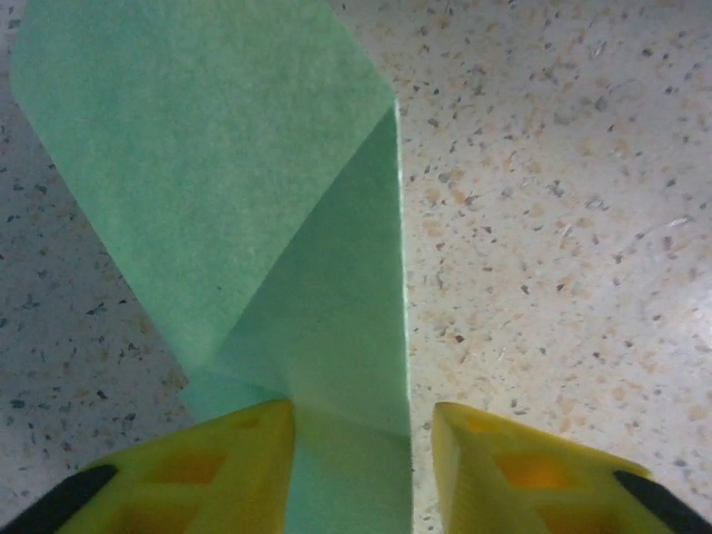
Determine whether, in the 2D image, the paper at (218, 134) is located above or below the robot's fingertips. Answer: above
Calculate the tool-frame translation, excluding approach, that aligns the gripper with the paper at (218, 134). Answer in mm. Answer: 40 mm to the left, 51 mm up
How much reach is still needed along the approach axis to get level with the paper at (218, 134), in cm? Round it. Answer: 5 cm
